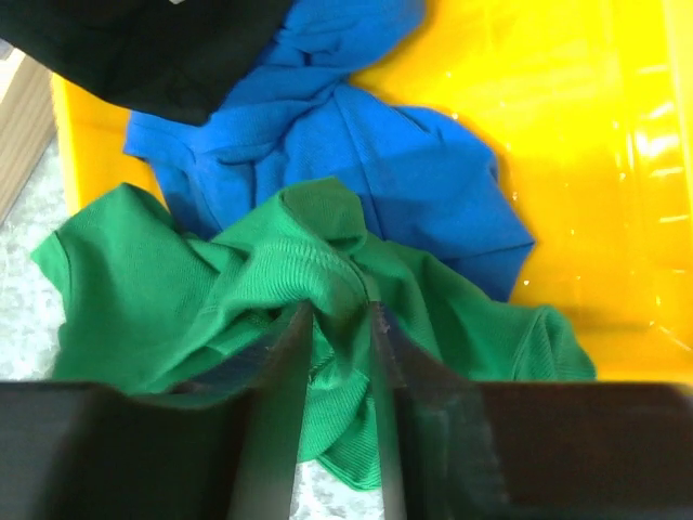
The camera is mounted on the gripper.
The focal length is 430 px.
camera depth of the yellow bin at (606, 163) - 227 mm.
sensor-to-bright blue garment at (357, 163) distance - 258 mm.
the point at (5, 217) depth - 435 mm.
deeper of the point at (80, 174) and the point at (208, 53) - The point at (80, 174).
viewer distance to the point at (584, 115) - 230 mm.
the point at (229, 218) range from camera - 275 mm.
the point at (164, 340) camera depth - 241 mm.
